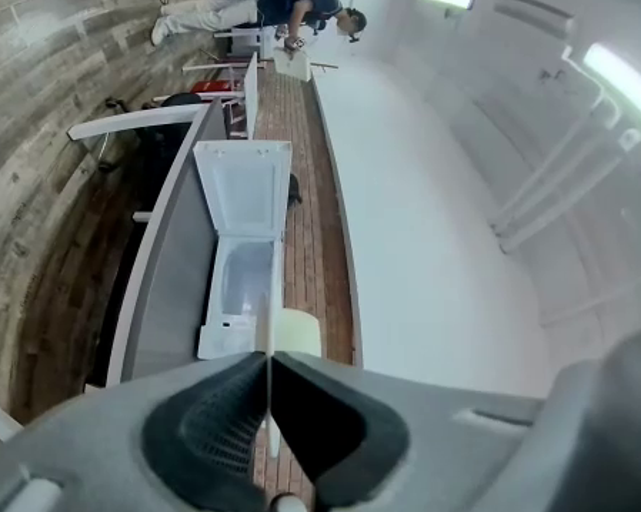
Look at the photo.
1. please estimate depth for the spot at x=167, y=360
~15.2 inches.
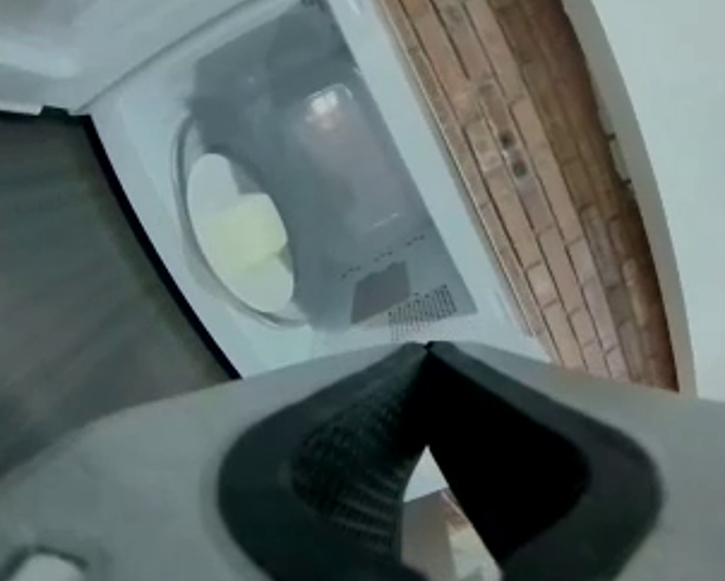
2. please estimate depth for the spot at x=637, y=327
~35.1 inches.
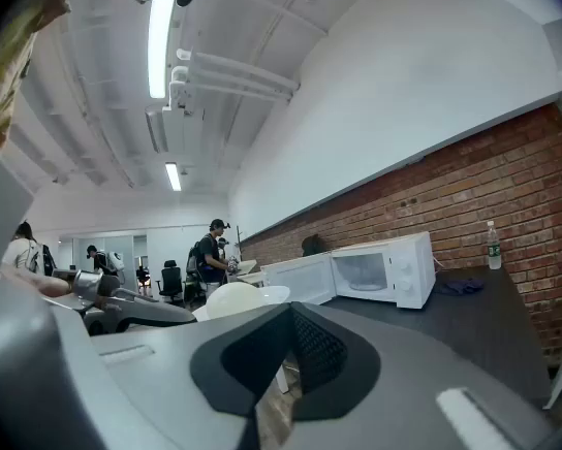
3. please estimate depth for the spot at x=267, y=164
~91.3 inches.
